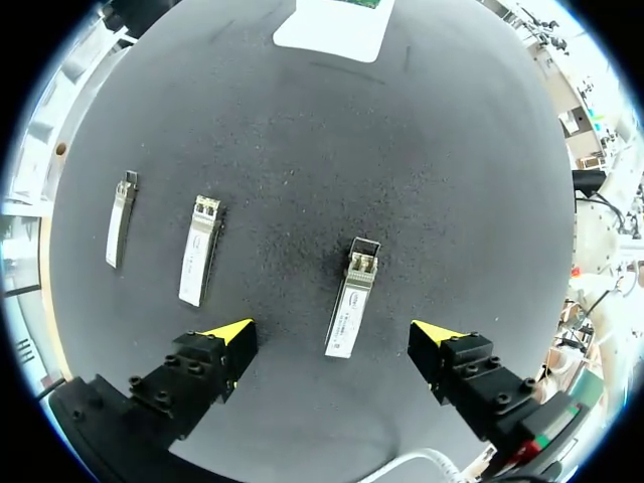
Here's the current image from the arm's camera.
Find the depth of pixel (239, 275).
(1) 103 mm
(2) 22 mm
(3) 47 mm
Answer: 1
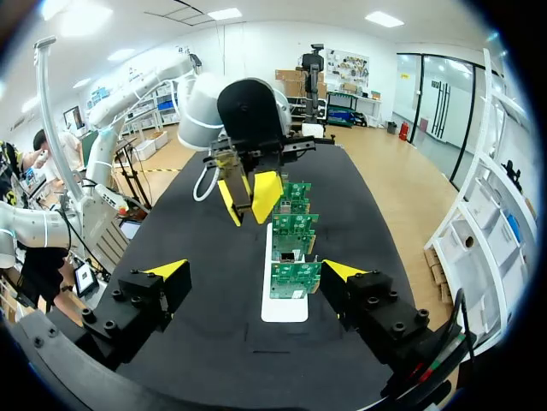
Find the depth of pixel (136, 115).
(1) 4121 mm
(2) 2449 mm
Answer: 2
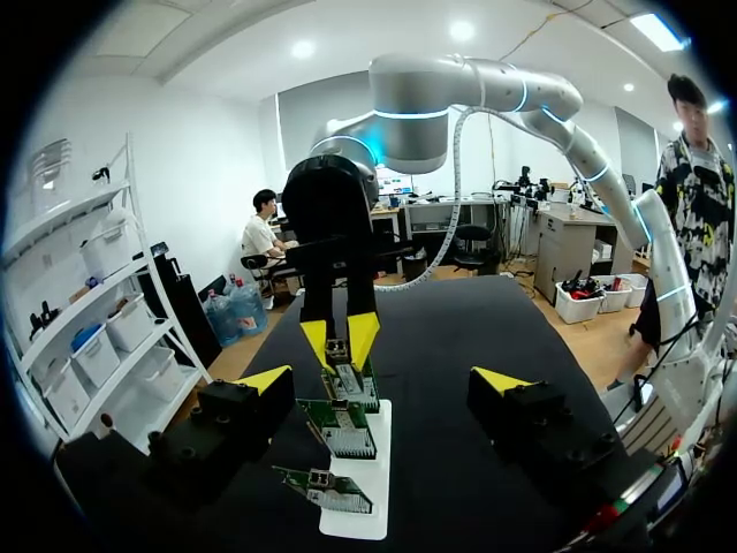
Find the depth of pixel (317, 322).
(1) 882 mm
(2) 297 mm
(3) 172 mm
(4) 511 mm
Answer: 3
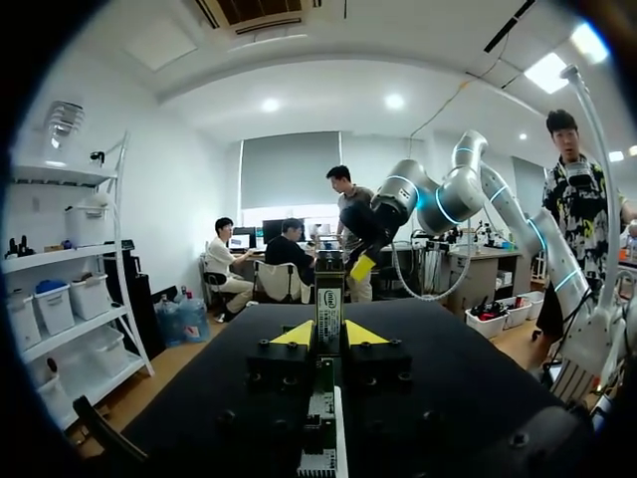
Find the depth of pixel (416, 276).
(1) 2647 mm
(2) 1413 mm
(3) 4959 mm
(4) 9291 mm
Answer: 1
